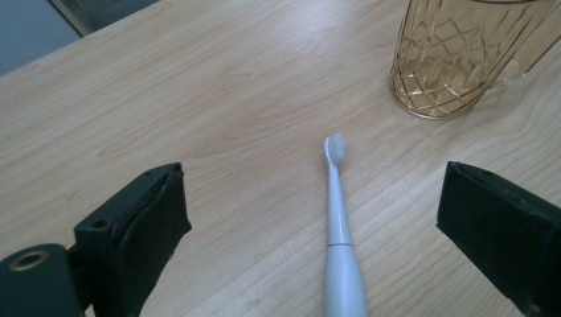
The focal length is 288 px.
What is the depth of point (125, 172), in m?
0.24
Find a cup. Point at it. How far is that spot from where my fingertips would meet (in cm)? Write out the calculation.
Where the fingertips would meet: at (305, 177), depth ≈ 11.4 cm
Cup: at (464, 55), depth ≈ 17.7 cm
Ahead = object depth - fingertip depth = 17.7 - 11.4 = 6.3 cm
Right of the fingertips ≈ 10.5 cm
Down from the fingertips ≈ -7.1 cm
Distance = √(ahead² + right² + down²) = √(6.3² + 10.5² + (-7.1)²) = 14.2 cm
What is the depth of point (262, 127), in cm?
24.6
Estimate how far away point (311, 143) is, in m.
0.23
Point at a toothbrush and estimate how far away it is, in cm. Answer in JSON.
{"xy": [340, 238], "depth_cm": 17.7}
